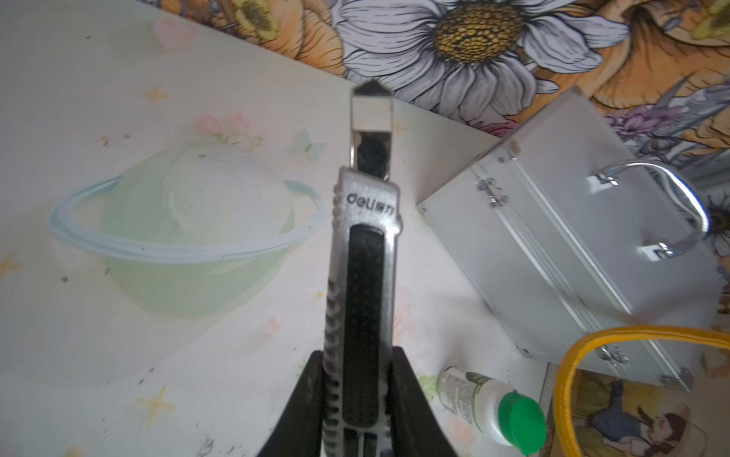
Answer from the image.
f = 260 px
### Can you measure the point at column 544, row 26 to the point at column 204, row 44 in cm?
approx. 44.0 centimetres

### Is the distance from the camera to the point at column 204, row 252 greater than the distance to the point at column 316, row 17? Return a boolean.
false

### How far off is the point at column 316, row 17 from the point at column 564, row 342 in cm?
approx. 47.8 centimetres

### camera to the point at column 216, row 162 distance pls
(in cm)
approx. 31.7 centimetres

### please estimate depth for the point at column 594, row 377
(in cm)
approx. 33.5 centimetres

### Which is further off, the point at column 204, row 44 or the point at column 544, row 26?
the point at column 204, row 44

